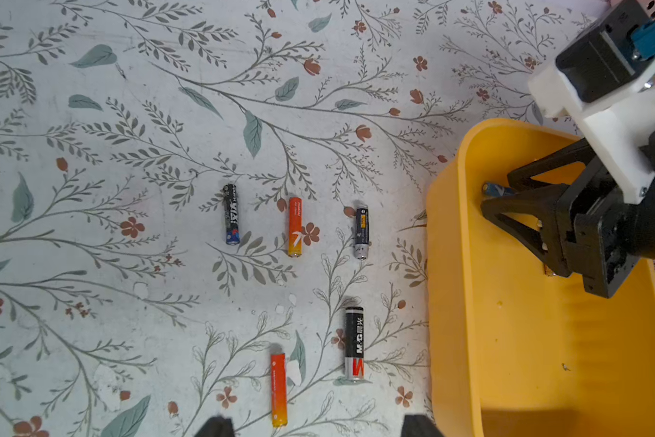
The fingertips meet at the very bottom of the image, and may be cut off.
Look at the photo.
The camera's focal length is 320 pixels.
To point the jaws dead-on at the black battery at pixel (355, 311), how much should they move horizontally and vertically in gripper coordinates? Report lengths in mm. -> 21 millimeters right, 53 millimeters down.
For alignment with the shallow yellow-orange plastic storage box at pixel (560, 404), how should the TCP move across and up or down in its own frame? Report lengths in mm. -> 192 millimeters right, 133 millimeters down.
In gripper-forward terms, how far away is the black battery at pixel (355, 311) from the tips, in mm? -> 127 millimeters.
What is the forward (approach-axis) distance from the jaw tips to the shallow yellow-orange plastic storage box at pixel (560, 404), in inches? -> 5 inches.
